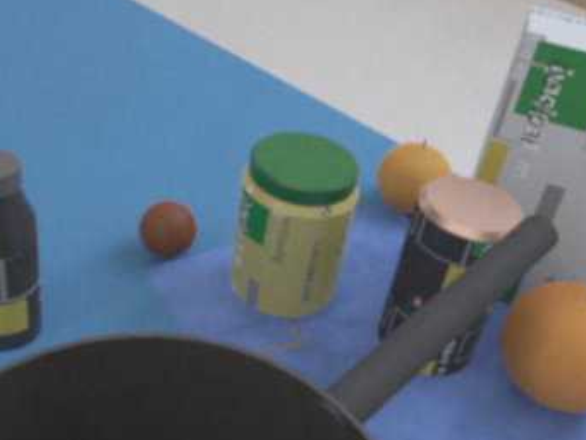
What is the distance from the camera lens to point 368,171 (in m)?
0.702

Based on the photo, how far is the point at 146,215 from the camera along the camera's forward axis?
0.533 m

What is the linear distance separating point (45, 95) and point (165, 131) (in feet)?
0.430

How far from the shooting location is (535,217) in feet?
1.335

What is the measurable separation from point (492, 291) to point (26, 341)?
28.5cm

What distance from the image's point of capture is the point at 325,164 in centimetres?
48.2

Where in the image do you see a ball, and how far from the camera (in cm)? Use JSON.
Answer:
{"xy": [167, 229], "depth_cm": 52.6}

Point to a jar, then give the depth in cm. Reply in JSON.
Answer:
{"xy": [293, 222], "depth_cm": 46.7}

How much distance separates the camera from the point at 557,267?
0.541 meters

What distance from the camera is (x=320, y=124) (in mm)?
762

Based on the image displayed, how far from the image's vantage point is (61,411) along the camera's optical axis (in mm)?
339

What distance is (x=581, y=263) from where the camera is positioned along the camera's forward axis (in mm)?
534

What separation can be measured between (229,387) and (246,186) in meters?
0.168

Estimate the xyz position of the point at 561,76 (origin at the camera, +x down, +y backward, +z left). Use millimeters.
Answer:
(-91, -469, -169)

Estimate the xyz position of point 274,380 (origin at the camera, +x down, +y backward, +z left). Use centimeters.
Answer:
(7.2, -33.4, 0.9)
